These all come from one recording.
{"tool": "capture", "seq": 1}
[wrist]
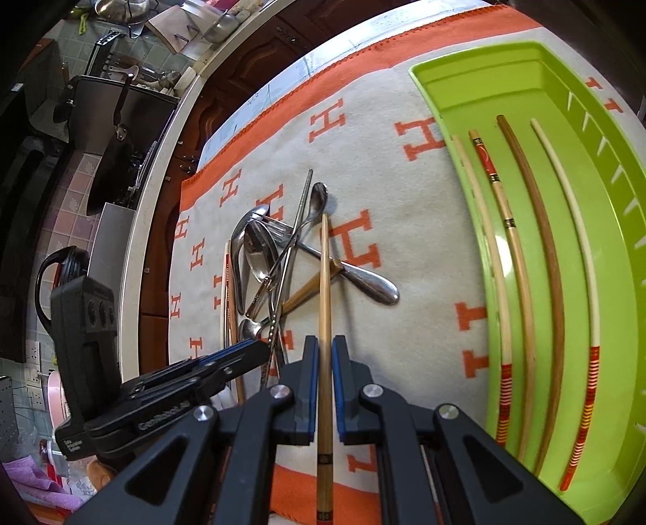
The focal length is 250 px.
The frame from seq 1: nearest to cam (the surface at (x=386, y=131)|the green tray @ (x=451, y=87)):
green tray @ (x=451, y=87)
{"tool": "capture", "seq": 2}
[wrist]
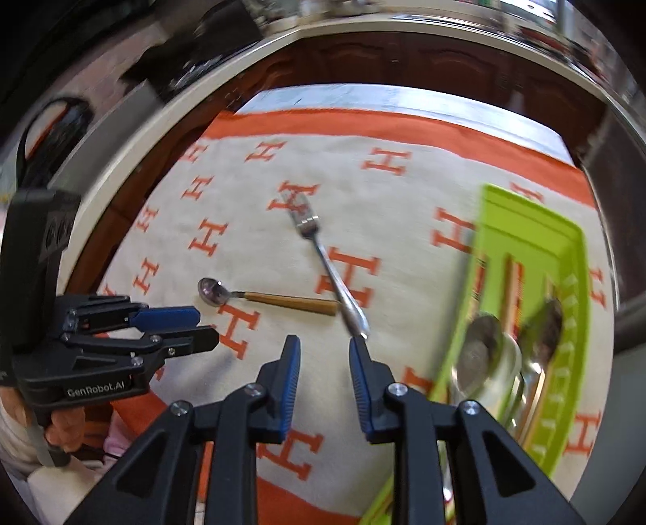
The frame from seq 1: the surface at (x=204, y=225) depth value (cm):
35.2
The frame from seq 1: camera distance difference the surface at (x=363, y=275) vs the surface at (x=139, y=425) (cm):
8.6
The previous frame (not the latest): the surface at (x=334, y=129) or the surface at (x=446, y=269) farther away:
surface at (x=334, y=129)
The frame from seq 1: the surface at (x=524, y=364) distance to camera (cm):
9.3
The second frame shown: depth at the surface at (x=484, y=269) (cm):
17.8
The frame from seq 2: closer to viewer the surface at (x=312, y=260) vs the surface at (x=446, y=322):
surface at (x=446, y=322)
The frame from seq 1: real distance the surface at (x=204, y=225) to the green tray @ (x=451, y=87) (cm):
36.9
